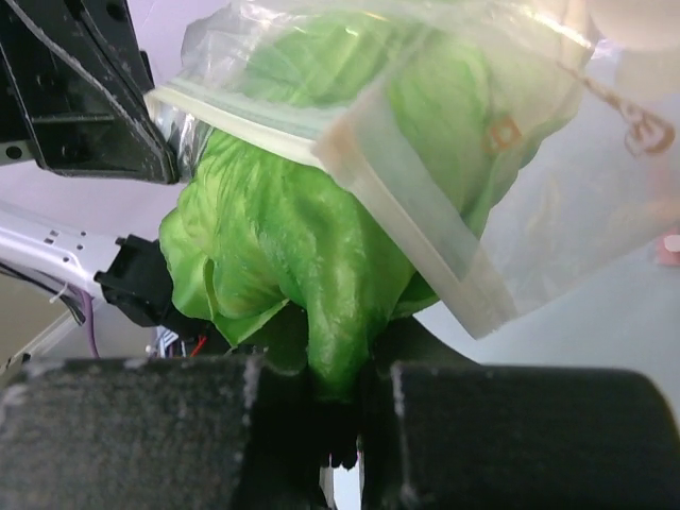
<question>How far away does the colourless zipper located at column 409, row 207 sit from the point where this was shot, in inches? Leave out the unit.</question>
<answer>4.2</answer>
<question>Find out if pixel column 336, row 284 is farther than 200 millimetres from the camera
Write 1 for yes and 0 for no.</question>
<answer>0</answer>
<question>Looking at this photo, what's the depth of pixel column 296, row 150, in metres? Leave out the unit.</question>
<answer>0.108</answer>
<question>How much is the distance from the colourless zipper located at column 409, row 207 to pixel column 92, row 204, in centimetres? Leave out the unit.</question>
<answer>71.0</answer>
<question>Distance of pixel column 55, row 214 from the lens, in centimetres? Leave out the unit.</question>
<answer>66.0</answer>
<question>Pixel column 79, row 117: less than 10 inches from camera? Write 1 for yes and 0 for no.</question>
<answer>1</answer>
